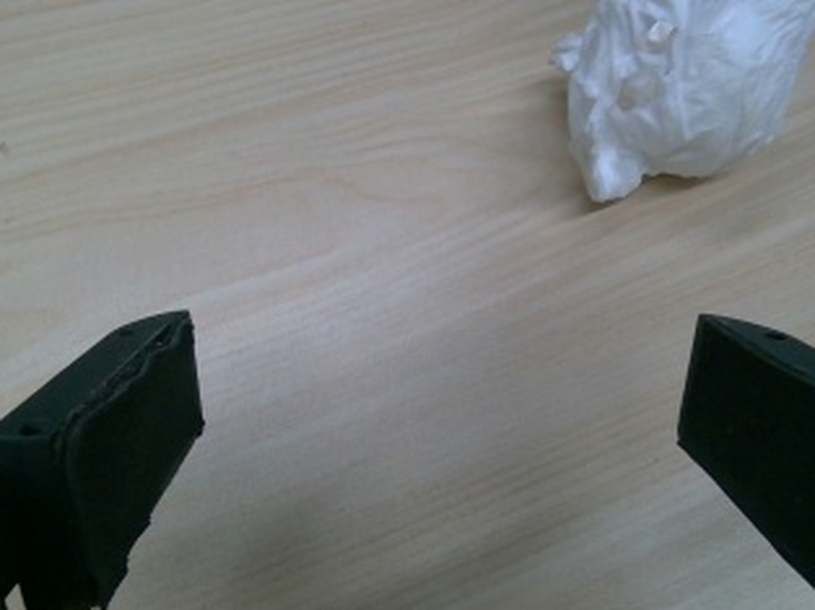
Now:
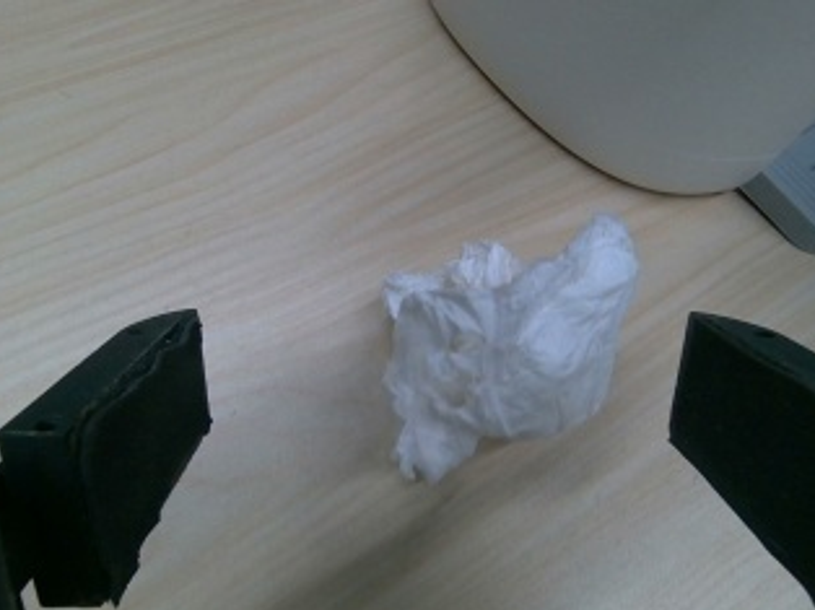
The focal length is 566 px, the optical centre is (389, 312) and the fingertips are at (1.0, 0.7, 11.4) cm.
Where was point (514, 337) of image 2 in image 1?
[706, 25]
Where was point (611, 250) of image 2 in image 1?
out of view
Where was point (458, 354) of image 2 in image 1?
[646, 52]
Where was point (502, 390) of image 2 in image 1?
[687, 86]
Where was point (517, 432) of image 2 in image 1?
[695, 134]
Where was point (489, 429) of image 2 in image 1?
[667, 133]
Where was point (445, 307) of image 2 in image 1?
[639, 5]
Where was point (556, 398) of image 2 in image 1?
[742, 90]
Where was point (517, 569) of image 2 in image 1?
[678, 291]
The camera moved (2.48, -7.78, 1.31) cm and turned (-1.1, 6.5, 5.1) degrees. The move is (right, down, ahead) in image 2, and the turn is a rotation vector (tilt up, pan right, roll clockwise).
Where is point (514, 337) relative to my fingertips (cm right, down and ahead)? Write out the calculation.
In image 1: (706, 25)
Lens distortion: small
With the camera's turn undone = (706, 25) rotated by (1.1, -6.5, -5.1) degrees = (604, 3)
Shift in y = 3 - 337 = -334 px
Pixels from centre = 3 - 312 = -309 px
Depth = (focal length * move down - pixels from centre * move ahead) / shift = (566 * (-7.78) - (-309) * 1.31) / (-334) = (-4403.48 - (-404.79)) / (-334) = -3998.69 / (-334) = 12.0 cm
Right of the camera = (x - centre x) * depth / focal length = (514 - 389) * 12.0 / 566 = 2.7 cm
Down from the camera = (y - centre y) * depth / focal length = (337 - 312) * 12.0 / 566 = 0.5 cm
Offset = (right, down, depth) - fingertips = (2.7, 0.5, 12.0) - (1.0, 0.7, 11.4) = (1.7, -0.2, 0.6) cm
If I closed now, would that point be between the fingertips? maybe
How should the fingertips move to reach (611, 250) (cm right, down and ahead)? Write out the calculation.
In image 1: out of view, so can't triangulate
Estimated depth ~ 12.3 cm
Right of the camera = (x - centre x) * depth / focal length = (611 - 389) * 12.3 / 566 = 4.8 cm
Down from the camera = (y - centre y) * depth / focal length = (250 - 312) * 12.3 / 566 = -1.3 cm
Offset = (right, down, depth) - fingertips = (4.8, -1.3, 12.3) - (1.0, 0.7, 11.4) = (3.8, -2.0, 0.9) cm
If I closed now, would that point be between the fingertips? no
